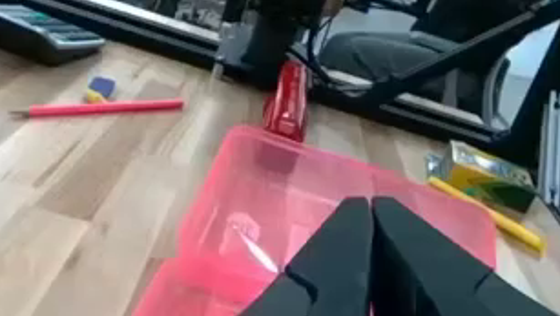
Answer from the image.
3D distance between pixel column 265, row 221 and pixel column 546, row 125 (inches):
17.9
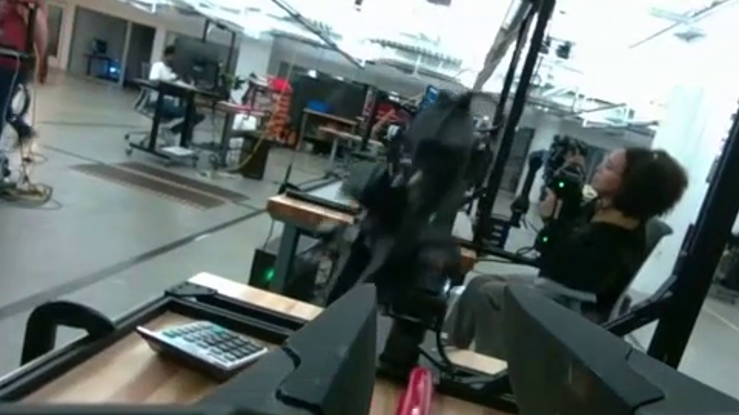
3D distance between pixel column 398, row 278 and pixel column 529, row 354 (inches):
18.7
